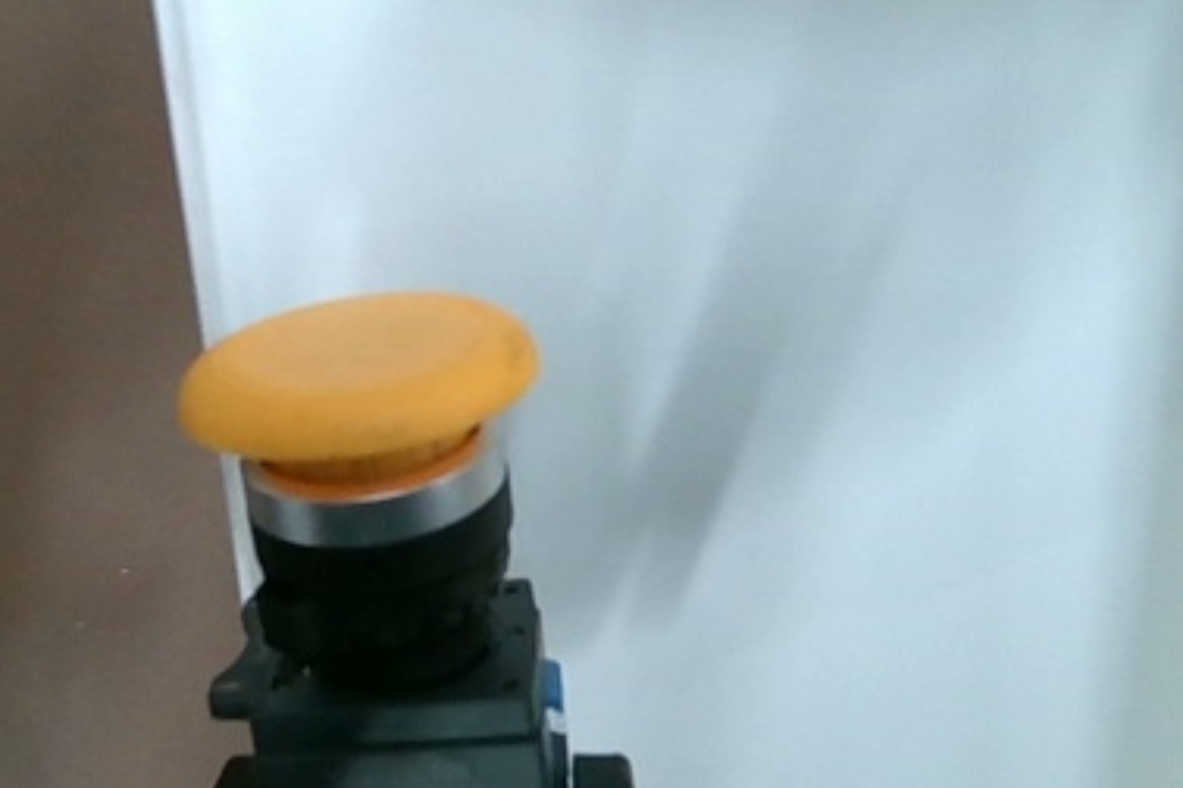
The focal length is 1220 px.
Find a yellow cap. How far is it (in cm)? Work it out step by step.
Pixel: (361, 389)
Edges: (184, 421), (536, 362)
Size in the image = sqrt((536 - 184)**2 + (421 - 362)**2) = 357 px
Real size ~ 3.9 cm
Depth = focal length * real size / size in the image = 1220 * 3.9 / 357 = 13.3 cm
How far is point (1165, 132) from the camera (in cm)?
23.4
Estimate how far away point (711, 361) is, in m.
0.247
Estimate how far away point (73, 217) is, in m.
0.375
